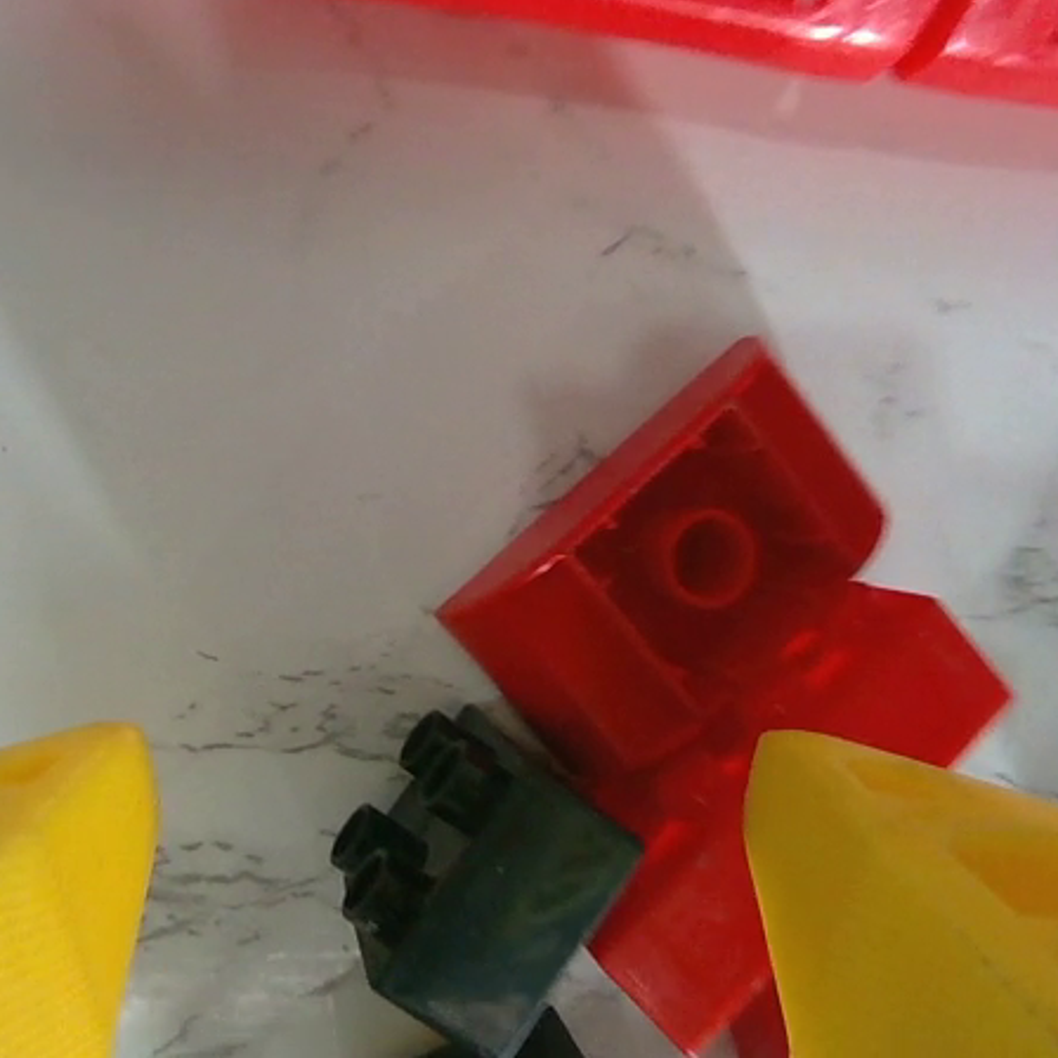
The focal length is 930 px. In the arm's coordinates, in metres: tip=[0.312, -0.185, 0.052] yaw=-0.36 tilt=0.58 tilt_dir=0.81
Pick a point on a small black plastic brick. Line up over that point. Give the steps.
Small black plastic brick: at (494, 905)
Going straight down, the gripper lands at: (383, 691)
Gap right in the picture ~ 0.007 m
Gap up in the picture ~ -0.019 m
Picture right, in the arm's axes = (cos(yaw), sin(yaw)) = (cos(-0.36), sin(-0.36)) = (0.936, -0.352)
Picture up, in the arm's axes = (-sin(yaw), cos(yaw)) = (0.352, 0.936)
Move = gap right * picture right + gap up * picture up = 0.007 * (0.936, -0.352) + (-0.019) * (0.352, 0.936) = (0.000, -0.020) m
Target = tip + move = (0.312, -0.185) + (0.000, -0.020) = (0.312, -0.205) m
Distance to move = sqrt(0.000**2 + (-0.020)**2) = 0.02000 m
Lined up before moving (within 0.02 m)? 0.02000 >= 0.02, so no
